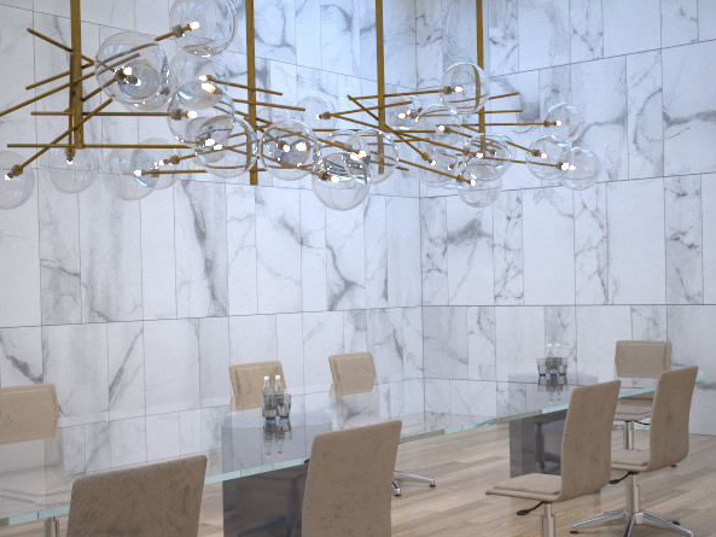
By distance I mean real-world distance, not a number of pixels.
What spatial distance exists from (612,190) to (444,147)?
184 inches

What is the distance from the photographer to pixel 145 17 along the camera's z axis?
9449 millimetres

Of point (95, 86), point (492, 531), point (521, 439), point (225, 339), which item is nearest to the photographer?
point (492, 531)

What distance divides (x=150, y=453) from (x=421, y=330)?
316 inches

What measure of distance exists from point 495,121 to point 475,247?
1.40m

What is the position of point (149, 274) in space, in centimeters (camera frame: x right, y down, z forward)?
(-182, 5, 939)

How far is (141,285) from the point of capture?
934 cm

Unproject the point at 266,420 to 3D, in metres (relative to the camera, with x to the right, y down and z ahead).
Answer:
(-0.47, 0.78, 5.48)

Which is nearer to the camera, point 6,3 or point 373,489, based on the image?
point 373,489

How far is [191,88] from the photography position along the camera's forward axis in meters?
4.35

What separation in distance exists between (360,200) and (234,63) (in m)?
5.55

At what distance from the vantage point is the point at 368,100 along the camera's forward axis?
11733mm

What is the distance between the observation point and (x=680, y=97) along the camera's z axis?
10.3 metres

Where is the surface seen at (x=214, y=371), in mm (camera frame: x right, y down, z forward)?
(-1330, 952, 9928)

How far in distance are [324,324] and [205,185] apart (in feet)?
6.77

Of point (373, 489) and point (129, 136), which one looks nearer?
point (373, 489)

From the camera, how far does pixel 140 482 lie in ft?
10.4

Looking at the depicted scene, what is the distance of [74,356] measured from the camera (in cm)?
879

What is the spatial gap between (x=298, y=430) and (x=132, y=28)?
538cm

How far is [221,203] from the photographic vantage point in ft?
33.0

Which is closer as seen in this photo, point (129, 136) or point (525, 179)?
point (129, 136)

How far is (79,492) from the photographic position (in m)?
3.04

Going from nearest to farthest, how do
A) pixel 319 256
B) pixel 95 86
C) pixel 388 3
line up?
1. pixel 95 86
2. pixel 319 256
3. pixel 388 3
